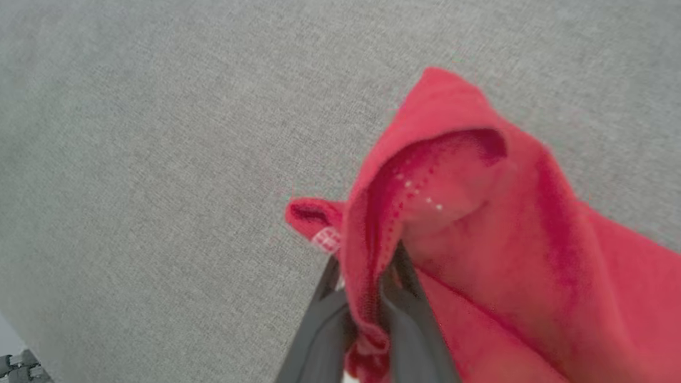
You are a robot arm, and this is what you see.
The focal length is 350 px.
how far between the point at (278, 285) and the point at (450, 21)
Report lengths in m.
0.166 m
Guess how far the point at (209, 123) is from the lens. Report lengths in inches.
8.0 in
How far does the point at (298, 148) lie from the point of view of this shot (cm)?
18.6 cm
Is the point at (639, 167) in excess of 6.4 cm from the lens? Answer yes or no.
yes
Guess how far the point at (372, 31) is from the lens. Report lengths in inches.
7.7 in
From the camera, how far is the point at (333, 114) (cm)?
18.6 cm
